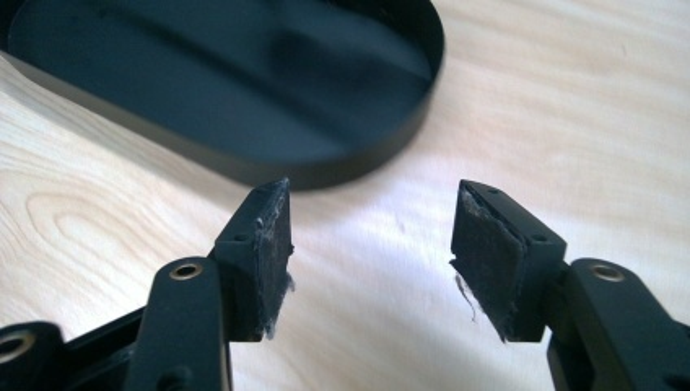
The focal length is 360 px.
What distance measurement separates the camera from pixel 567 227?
0.165m

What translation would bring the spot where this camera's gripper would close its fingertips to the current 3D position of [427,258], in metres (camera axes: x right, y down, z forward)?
(0.029, 0.022, 0.047)

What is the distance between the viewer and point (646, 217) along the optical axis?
166 mm

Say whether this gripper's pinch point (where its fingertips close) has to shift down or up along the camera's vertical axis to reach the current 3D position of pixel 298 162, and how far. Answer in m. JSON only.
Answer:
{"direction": "up", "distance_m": 0.021}

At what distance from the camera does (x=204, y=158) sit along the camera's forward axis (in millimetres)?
169

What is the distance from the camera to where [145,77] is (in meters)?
0.213

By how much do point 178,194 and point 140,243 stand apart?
0.094 ft

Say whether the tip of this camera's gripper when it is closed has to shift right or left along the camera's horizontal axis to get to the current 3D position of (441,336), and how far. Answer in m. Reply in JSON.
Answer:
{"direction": "right", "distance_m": 0.031}

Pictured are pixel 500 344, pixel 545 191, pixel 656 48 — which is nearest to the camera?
pixel 500 344

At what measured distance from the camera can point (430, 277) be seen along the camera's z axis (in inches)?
6.13

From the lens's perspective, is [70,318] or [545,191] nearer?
[70,318]

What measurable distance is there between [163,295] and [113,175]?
15.3 centimetres

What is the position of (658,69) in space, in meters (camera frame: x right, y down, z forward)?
(0.187, -0.075, 0.210)

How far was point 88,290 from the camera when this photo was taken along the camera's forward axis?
15.7 centimetres

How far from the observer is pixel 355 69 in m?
0.211

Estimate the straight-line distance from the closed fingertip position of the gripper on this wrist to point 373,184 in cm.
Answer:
6.6

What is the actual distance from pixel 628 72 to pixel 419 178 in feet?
0.491

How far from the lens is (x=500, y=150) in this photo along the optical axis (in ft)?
0.607

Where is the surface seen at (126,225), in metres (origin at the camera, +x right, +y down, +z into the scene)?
(-0.106, 0.015, 0.171)

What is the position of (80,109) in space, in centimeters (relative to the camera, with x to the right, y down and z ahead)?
(-15.4, -5.0, 20.4)

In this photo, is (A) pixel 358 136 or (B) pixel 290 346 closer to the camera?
(B) pixel 290 346

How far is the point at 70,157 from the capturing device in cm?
18.9

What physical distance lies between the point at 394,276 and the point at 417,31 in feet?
0.486

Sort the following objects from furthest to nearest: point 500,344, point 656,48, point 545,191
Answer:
point 656,48
point 545,191
point 500,344

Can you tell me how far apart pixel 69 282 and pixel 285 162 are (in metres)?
0.113

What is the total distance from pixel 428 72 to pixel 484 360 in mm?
154

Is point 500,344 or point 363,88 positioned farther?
point 363,88
